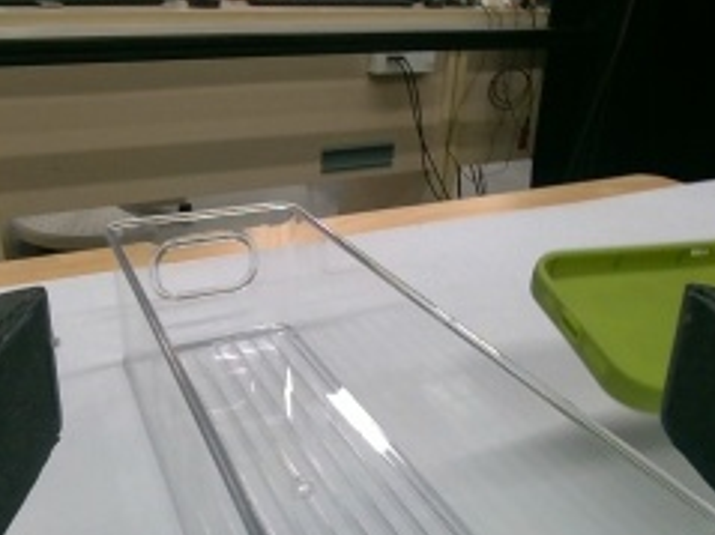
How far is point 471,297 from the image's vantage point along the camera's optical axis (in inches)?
16.46

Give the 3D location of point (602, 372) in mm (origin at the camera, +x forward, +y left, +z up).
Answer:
(233, -84, -36)

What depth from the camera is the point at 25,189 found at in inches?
52.22

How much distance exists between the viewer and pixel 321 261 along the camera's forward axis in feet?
1.039

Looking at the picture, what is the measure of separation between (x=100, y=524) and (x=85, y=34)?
1.270 metres

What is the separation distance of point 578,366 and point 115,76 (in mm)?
1249

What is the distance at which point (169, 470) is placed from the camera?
0.757 feet

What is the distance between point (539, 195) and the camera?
0.701 m

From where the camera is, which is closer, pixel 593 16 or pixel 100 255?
pixel 100 255

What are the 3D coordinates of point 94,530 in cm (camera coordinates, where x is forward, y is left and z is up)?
(21.8, 9.3, -9.3)

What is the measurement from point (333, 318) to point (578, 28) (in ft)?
4.467

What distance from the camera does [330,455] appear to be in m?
0.268

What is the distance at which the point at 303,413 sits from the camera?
11.52 inches

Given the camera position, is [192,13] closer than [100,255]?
No

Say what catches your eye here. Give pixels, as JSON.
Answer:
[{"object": "clear plastic tray", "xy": [372, 437]}]

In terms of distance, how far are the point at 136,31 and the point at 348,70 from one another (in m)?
0.518

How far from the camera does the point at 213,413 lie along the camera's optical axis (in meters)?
0.287

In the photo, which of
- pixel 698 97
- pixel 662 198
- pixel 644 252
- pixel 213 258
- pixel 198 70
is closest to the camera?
pixel 644 252
